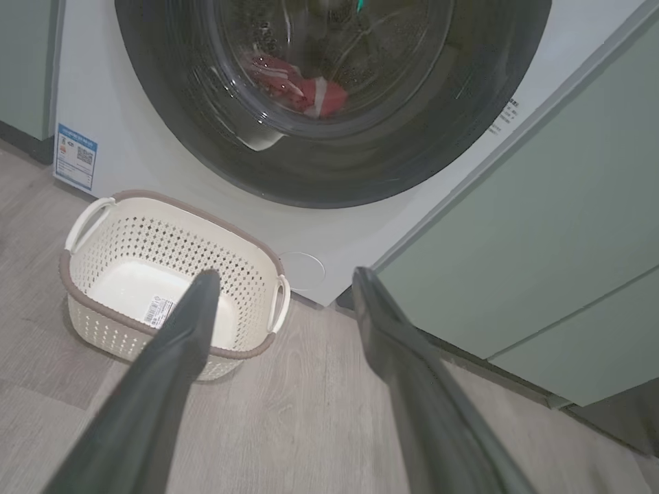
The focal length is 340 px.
point (401, 356) depth (from camera) - 7.5cm
point (336, 168) depth - 52.9cm
far object point (129, 71) vs point (337, 419) - point (337, 419)
range to point (539, 456) - 93.6cm
point (216, 476) z distance from camera - 46.6cm
